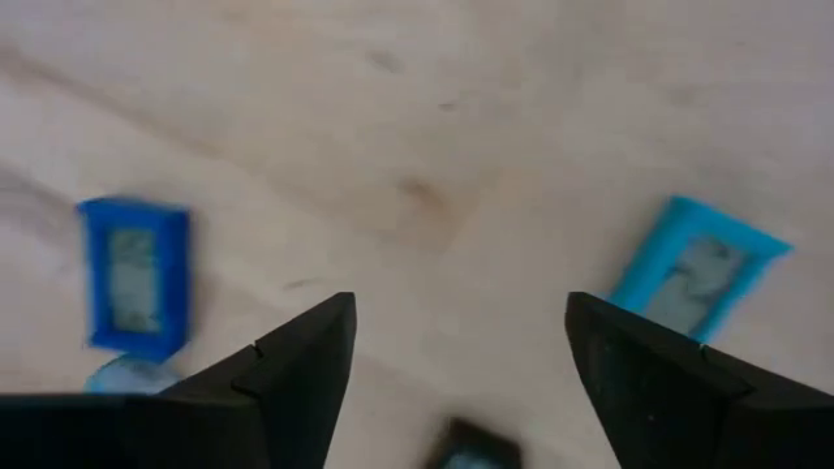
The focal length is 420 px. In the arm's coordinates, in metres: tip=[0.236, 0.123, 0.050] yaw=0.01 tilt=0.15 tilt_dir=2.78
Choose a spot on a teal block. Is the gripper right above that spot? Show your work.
Teal block: pixel (699, 276)
Going straight down, the gripper lands at: (469, 240)
Gap right in the picture ≈ 0.080 m
Gap up in the picture ≈ -0.005 m
Picture right, in the arm's axes = (cos(yaw), sin(yaw)) = (cos(0.01), sin(0.01)) = (1.000, 0.010)
Picture up, in the arm's axes = (-sin(yaw), cos(yaw)) = (-0.010, 1.000)
Move = gap right × picture right + gap up × picture up = 0.080 × (1.000, 0.010) + (-0.005) × (-0.010, 1.000) = (0.080, -0.004) m
New position = tip + move = (0.236, 0.123) + (0.080, -0.004) = (0.316, 0.119) m
Length of the move = √(0.080² + (-0.004)²) = 0.080 m
Lined up (within 0.02 m)? 0.080 ≥ 0.02, so no
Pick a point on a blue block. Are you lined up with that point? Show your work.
Blue block: pixel (134, 276)
Going straight down, the gripper lands at: (469, 240)
Gap right in the picture ≈ -0.135 m
Gap up in the picture ≈ -0.018 m
Picture right, in the arm's axes = (cos(yaw), sin(yaw)) = (cos(0.01), sin(0.01)) = (1.000, 0.010)
Picture up, in the arm's axes = (-sin(yaw), cos(yaw)) = (-0.010, 1.000)
Move = gap right × picture right + gap up × picture up = -0.135 × (1.000, 0.010) + (-0.018) × (-0.010, 1.000) = (-0.135, -0.019) m
New position = tip + move = (0.236, 0.123) + (-0.135, -0.019) = (0.101, 0.104) m
Length of the move = √((-0.135)² + (-0.019)²) = 0.136 m
Lined up (within 0.02 m)? 0.136 ≥ 0.02, so no
